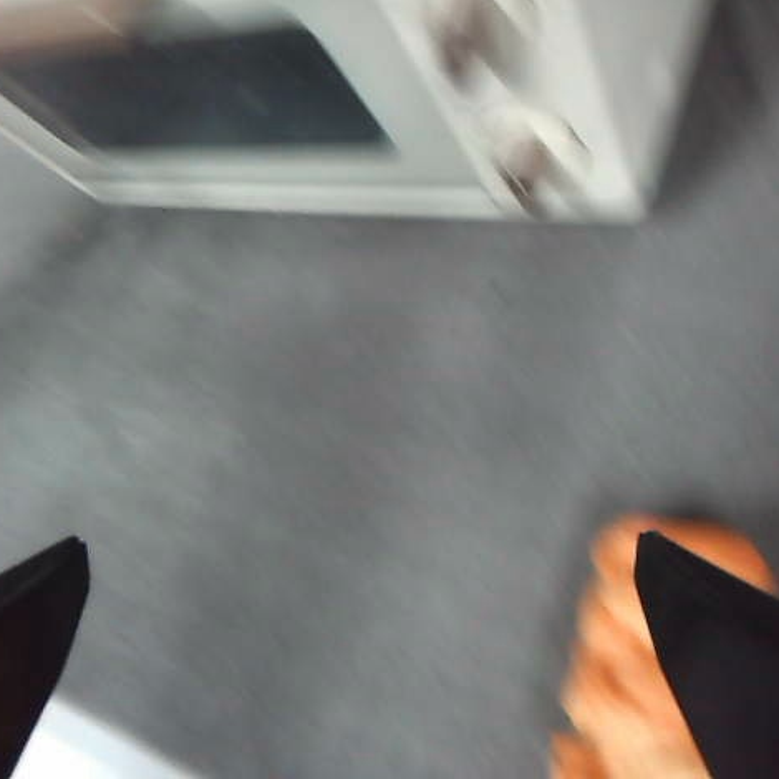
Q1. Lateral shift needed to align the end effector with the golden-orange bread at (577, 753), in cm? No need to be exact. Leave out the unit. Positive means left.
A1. -8

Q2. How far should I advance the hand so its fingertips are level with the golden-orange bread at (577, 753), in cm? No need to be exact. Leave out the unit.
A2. 9

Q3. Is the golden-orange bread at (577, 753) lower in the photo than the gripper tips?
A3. yes

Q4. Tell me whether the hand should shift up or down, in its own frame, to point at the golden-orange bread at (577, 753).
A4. down

